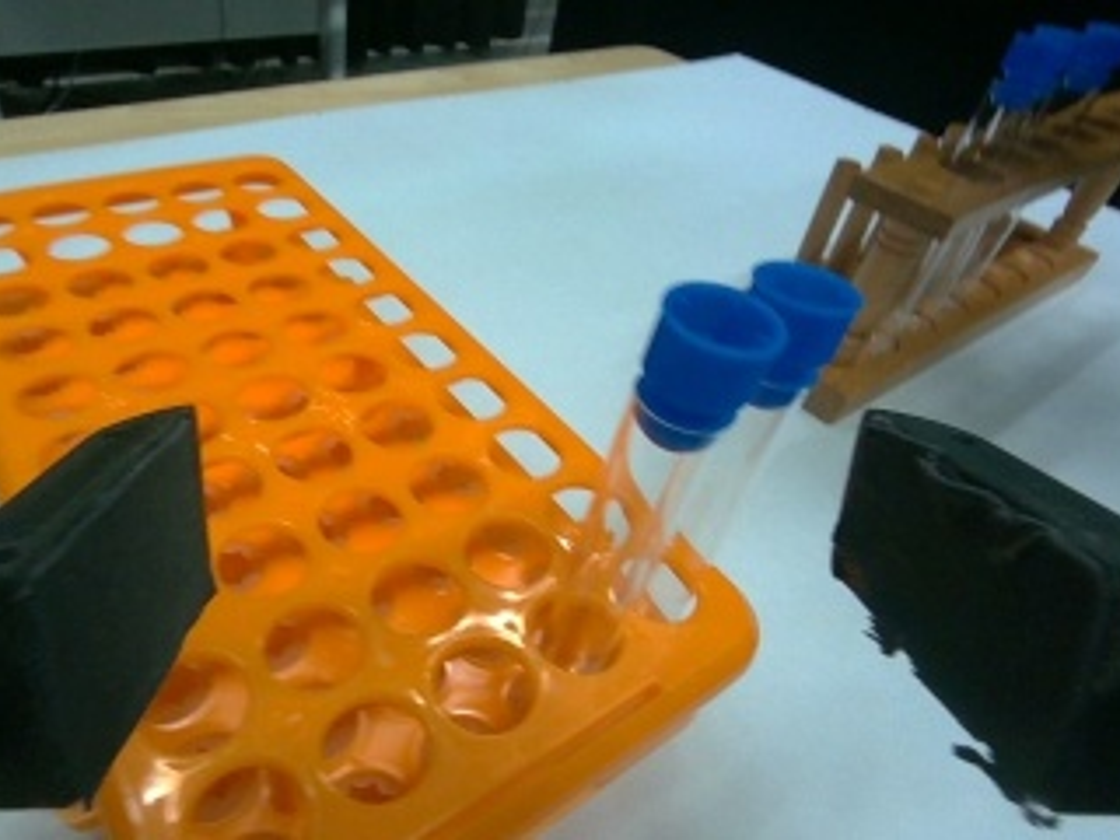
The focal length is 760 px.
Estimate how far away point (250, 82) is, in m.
2.049
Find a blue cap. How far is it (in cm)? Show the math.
Pixel: (715, 341)
Edge pixels: (681, 449), (734, 290)
Apparent span = √((734 - 681)² + (449 - 290)²) = 168 px
True span ≈ 2.3 cm
Distance = focal length · true span / apparent span = 760 · 2.3 / 168 = 10.4 cm
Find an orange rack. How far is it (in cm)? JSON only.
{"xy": [365, 712], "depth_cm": 13.4}
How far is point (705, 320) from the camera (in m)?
0.101
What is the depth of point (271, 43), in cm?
212.0
